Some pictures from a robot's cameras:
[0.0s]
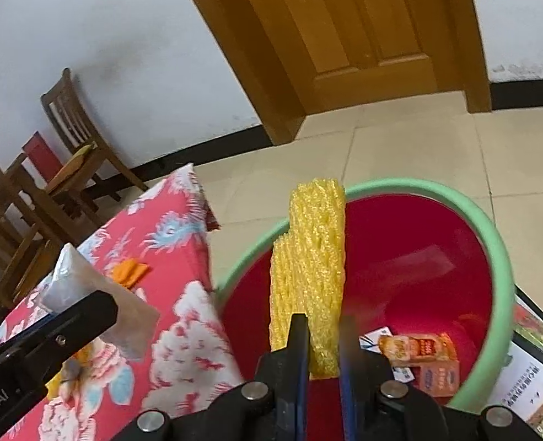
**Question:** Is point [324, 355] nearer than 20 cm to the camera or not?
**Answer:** Yes

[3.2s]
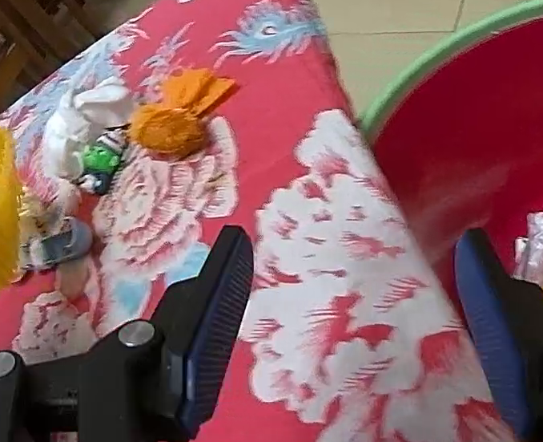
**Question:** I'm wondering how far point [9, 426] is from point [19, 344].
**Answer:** About 26.9 cm

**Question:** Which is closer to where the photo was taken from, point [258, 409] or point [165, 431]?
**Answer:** Point [165, 431]

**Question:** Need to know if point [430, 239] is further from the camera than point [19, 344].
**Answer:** Yes

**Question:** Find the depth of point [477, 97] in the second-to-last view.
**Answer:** About 104.7 cm

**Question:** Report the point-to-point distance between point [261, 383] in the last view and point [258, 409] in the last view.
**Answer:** About 1.2 cm

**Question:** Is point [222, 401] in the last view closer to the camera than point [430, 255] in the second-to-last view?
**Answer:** Yes

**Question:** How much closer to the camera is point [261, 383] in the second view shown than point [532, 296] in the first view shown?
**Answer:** 38.0 cm

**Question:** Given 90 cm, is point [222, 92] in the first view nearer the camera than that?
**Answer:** No

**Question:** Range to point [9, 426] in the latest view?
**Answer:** About 6.5 cm

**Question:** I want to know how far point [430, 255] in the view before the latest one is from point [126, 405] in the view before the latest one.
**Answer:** About 30.6 cm

